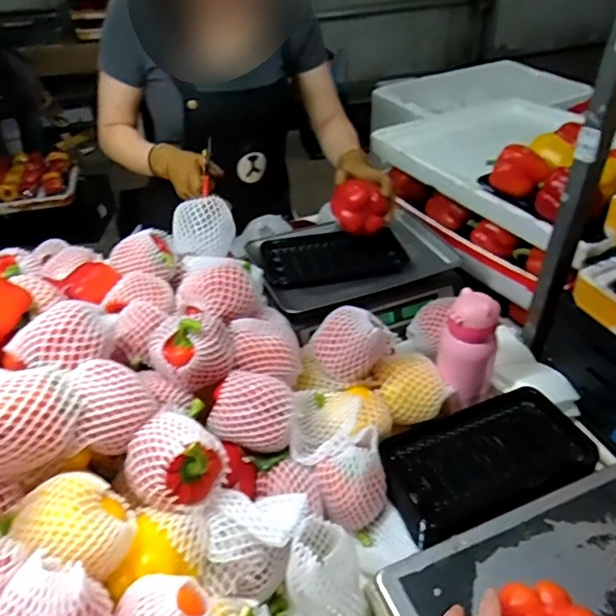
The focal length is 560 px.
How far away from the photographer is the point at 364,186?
2.999ft

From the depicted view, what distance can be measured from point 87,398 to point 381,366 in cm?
41.4

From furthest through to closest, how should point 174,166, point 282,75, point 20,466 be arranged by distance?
1. point 282,75
2. point 174,166
3. point 20,466

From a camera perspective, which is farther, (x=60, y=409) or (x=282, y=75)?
(x=282, y=75)

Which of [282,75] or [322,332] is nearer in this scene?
[322,332]

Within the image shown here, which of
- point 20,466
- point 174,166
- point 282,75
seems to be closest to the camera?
point 20,466

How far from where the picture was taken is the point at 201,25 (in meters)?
0.961

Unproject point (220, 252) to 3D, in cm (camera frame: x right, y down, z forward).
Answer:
(-14.9, -9.4, 94.7)

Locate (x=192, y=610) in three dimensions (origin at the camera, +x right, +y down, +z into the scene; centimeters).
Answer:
(-9.5, 24.9, 45.7)

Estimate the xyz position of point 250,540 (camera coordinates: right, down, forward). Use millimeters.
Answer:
(-59, 241, 575)

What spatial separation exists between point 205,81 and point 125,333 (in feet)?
1.752

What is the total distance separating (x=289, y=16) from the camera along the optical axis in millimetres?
1008

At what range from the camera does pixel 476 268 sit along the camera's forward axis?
3.292ft

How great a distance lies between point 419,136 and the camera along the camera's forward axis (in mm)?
1183

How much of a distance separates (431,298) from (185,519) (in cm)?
56.2

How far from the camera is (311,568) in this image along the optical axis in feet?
1.771

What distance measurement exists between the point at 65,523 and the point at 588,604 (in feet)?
1.578

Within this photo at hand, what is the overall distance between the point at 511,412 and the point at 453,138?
2.230ft

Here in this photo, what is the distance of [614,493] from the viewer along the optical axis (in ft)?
1.975

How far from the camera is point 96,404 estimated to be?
0.563 metres

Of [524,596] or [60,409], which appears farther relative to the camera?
[60,409]

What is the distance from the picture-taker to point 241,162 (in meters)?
1.088

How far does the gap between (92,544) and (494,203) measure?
802 millimetres
